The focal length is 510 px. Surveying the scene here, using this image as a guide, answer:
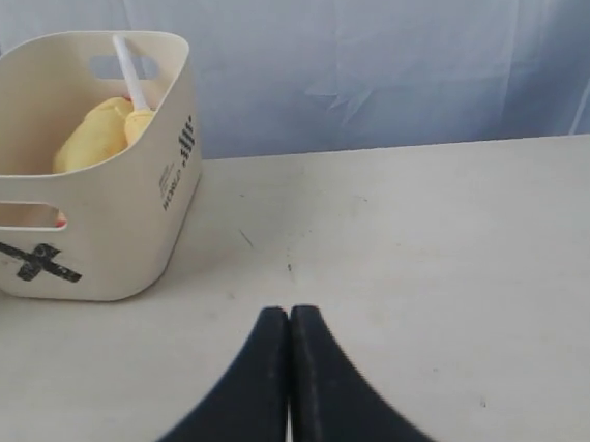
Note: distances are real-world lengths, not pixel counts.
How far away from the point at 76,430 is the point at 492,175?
0.453m

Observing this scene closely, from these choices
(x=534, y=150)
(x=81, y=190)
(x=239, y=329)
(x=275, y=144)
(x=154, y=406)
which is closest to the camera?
(x=81, y=190)

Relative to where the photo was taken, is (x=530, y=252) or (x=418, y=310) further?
(x=530, y=252)

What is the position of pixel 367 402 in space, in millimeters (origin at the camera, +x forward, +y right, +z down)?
(77, 11, 27)

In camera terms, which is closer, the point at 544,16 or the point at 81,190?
the point at 81,190

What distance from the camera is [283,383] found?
8.8 cm

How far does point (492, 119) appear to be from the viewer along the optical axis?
70.8 cm

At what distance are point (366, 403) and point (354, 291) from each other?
0.363 m

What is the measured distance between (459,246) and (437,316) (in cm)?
8.6

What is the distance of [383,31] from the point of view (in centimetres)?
62.5

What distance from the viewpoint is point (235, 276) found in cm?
45.3

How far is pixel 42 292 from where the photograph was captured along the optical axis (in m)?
0.426

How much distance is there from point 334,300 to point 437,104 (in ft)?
1.246

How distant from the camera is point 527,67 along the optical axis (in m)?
0.660

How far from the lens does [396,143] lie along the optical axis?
0.731 meters

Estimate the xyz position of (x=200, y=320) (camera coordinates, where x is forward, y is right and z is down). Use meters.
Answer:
(0.418, -0.077, 0.081)

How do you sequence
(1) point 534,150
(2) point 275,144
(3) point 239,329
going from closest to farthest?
(3) point 239,329, (1) point 534,150, (2) point 275,144

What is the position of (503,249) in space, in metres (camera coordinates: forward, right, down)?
(0.467, 0.189, 0.026)

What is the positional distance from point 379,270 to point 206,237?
0.549ft

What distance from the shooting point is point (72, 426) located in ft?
1.163

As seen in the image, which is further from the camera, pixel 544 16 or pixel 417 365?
pixel 544 16

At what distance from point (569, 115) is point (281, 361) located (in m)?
0.753

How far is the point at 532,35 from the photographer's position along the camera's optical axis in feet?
2.073
